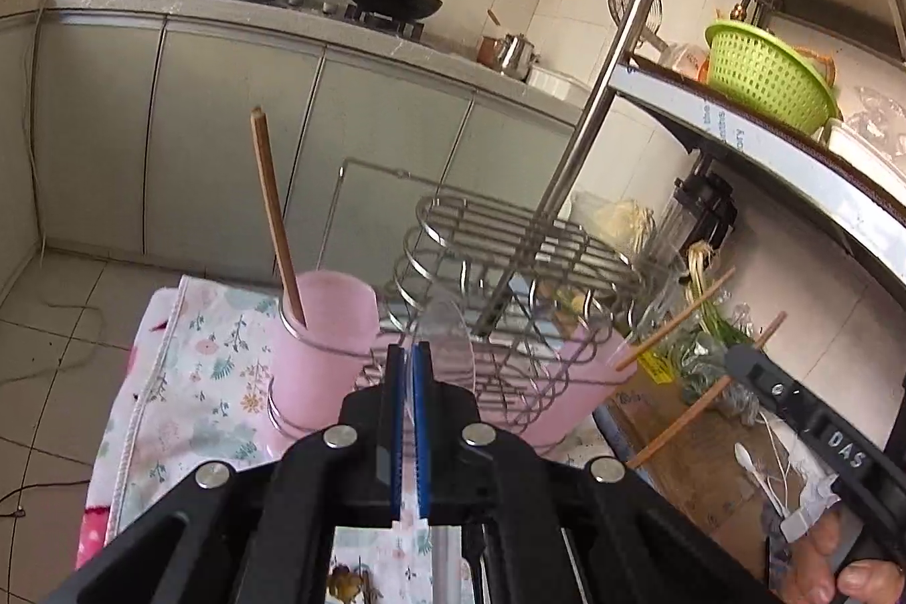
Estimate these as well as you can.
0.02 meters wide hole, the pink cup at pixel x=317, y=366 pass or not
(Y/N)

N

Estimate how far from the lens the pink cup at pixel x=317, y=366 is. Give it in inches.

9.2 inches

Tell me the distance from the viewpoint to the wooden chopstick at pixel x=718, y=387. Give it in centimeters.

17.3 centimeters

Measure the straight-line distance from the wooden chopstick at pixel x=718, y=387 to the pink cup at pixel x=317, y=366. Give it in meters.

0.235 meters

